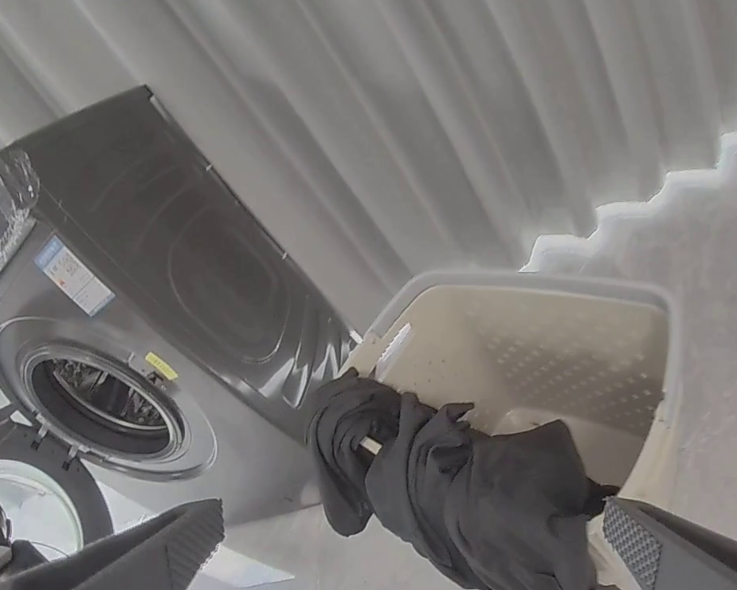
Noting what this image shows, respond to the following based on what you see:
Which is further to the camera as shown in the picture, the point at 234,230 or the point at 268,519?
the point at 268,519

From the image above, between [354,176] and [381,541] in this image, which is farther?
[354,176]

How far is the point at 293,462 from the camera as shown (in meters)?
0.72

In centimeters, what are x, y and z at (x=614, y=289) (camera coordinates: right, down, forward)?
(25.1, -0.6, 37.9)

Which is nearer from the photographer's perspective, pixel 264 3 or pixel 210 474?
pixel 264 3

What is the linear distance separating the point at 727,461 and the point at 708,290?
352 millimetres

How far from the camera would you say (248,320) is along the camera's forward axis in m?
0.71

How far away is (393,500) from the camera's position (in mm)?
379

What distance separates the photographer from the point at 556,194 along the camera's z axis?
0.88 meters

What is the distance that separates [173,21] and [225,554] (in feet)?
3.90

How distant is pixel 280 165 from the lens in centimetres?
88.1

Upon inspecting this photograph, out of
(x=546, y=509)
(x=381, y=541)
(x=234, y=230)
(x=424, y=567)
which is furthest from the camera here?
(x=234, y=230)

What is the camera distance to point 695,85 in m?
0.69

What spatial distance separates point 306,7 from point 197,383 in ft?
2.36

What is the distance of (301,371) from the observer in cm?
77.8

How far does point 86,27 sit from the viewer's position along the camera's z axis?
684 mm

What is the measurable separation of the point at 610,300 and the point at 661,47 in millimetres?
717

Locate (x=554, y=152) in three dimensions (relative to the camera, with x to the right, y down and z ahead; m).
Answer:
(0.388, -0.302, 0.790)

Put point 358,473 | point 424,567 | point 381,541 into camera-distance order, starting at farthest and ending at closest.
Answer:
1. point 381,541
2. point 424,567
3. point 358,473

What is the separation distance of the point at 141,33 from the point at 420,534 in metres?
0.94

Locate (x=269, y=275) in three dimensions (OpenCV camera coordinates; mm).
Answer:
(-199, -39, 830)

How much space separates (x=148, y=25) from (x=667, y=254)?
1.17 metres

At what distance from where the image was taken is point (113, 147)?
0.58m
